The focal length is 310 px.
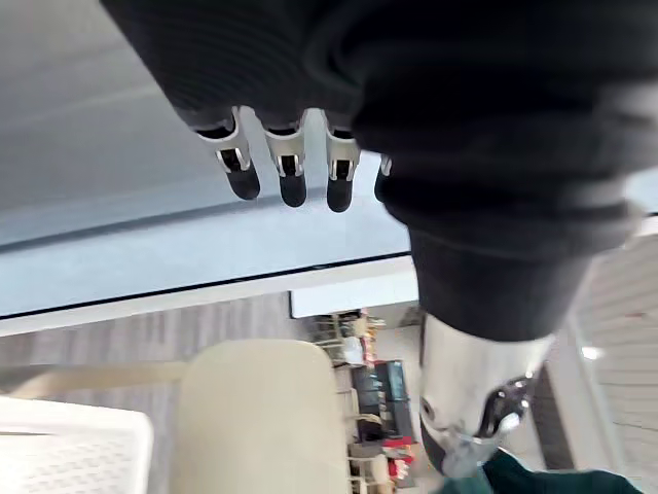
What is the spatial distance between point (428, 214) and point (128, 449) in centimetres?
39.1

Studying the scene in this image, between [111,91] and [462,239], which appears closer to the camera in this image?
[462,239]

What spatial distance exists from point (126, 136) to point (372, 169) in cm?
32.4

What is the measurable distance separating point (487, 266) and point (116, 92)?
28.7cm

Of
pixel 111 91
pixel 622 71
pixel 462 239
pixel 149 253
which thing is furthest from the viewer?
pixel 149 253

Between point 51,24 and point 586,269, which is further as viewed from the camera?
point 51,24

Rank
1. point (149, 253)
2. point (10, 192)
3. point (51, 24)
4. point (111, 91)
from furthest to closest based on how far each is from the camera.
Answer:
point (149, 253)
point (10, 192)
point (111, 91)
point (51, 24)

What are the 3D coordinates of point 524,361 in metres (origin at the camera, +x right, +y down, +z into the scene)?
(0.048, 0.027, 0.080)

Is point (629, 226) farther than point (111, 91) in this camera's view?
No

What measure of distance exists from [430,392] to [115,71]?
0.279m

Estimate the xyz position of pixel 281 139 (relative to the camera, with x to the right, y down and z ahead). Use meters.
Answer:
(-0.029, -0.061, 0.162)

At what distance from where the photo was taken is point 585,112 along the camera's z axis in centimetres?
4.6

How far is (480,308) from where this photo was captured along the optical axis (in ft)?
0.236

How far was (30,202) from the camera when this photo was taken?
379 mm

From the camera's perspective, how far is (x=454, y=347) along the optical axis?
0.084m

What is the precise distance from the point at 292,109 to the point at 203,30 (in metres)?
0.025

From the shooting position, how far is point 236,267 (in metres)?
0.453

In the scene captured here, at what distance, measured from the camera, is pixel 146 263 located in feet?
1.519

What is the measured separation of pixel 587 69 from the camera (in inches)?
1.70

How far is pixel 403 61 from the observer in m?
0.051

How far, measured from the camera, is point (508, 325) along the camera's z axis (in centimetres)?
7.3

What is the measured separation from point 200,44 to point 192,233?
456mm

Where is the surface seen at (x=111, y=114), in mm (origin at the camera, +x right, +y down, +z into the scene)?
(-184, -116, 255)
